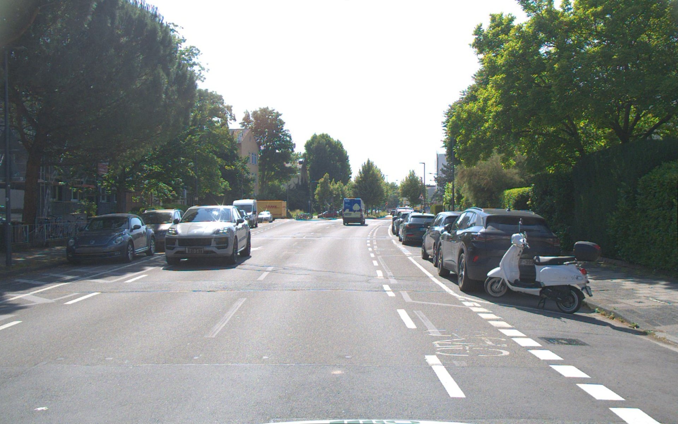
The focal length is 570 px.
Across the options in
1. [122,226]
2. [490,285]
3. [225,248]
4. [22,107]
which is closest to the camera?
[490,285]

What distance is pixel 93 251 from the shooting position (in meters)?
16.9

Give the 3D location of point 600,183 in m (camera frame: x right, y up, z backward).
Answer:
(7.36, 0.68, -16.38)

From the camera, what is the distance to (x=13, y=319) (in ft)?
26.8

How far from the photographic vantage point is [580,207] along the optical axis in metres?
17.7

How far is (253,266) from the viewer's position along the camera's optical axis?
16.1 meters

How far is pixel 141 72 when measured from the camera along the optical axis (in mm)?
22752

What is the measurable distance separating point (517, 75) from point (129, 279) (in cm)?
1308

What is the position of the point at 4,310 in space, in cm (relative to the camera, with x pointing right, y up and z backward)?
(-543, -156, -911)

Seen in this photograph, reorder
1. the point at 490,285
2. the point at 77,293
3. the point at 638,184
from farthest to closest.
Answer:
the point at 638,184
the point at 77,293
the point at 490,285

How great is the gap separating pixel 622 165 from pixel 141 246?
1477 cm

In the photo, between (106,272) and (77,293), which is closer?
(77,293)

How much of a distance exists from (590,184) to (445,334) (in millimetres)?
11866

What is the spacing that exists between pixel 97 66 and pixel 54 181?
577 inches

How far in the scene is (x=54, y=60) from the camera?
59.2 ft

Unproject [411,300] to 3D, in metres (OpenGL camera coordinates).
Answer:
(1.16, -1.52, -9.92)

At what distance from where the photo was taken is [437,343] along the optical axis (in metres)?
6.60

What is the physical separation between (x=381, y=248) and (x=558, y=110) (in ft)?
29.8

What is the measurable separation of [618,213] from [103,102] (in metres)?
17.1

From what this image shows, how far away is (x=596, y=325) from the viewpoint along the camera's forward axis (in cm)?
818

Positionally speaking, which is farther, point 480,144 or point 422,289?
point 480,144

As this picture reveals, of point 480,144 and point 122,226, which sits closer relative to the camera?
point 122,226

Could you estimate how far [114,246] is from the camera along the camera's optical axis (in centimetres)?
1711
